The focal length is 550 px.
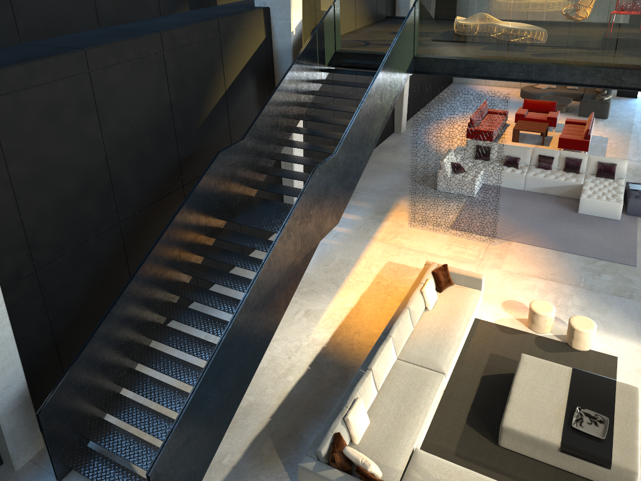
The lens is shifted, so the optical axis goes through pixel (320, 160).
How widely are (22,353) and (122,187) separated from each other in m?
2.50

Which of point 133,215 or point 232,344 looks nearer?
point 232,344

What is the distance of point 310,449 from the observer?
6364 mm

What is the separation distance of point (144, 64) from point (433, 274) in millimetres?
5779

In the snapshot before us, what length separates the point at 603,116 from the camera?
18543 mm

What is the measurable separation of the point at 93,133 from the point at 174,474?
4.37m

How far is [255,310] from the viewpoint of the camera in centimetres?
693

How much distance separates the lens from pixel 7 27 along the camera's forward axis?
7.60 m

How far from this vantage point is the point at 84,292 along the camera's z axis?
7801 mm

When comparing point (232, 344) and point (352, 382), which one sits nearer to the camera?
point (232, 344)

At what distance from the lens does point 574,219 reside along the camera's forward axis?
40.4ft

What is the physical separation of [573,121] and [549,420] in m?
12.1

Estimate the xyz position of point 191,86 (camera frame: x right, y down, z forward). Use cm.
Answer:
(-214, -123, 914)

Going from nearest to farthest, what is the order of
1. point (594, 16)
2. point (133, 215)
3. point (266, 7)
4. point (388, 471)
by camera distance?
point (388, 471)
point (133, 215)
point (266, 7)
point (594, 16)

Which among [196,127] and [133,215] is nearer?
[133,215]

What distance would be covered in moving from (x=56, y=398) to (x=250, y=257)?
122 inches

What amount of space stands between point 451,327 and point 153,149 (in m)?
5.40

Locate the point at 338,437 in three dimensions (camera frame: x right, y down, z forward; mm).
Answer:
(207, 3213, 6369)

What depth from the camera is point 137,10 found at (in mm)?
9567

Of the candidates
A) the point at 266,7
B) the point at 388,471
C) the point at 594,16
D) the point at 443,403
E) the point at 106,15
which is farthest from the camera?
the point at 594,16

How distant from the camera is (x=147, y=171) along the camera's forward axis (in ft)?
28.0

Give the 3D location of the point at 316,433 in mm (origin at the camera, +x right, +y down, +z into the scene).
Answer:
(-54, 3623, 7298)

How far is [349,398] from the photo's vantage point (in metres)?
6.92
